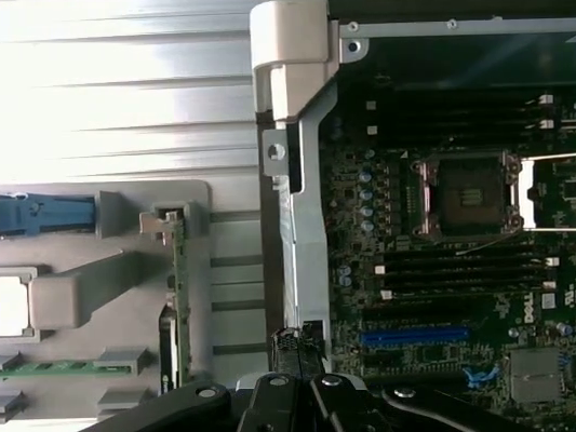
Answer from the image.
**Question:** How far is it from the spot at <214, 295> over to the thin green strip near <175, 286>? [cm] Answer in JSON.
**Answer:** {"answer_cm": 9.0}

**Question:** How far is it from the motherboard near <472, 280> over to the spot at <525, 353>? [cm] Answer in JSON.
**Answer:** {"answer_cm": 8.0}

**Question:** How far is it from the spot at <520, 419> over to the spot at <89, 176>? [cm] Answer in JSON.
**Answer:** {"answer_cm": 43.8}

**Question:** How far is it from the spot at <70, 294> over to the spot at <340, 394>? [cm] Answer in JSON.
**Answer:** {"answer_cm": 18.2}

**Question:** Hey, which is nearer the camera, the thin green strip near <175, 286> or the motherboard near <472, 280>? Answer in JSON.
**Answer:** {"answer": "thin green strip"}

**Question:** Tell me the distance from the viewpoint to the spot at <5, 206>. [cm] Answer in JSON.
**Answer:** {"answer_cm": 21.2}

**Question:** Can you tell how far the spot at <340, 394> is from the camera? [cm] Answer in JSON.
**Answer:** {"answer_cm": 10.2}

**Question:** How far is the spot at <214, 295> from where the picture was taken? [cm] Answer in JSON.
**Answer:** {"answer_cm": 37.8}

